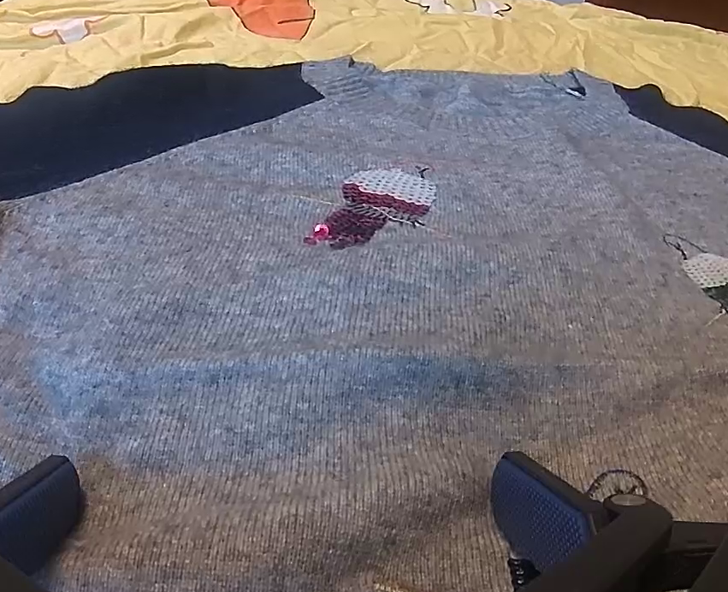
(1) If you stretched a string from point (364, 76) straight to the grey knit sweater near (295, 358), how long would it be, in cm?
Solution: 25.0
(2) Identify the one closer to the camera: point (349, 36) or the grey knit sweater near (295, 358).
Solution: grey knit sweater near (295, 358)
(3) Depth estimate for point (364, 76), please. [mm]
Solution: 371
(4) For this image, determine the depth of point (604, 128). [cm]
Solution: 33.3
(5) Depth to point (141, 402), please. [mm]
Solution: 155
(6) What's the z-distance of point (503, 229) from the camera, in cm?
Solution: 23.9
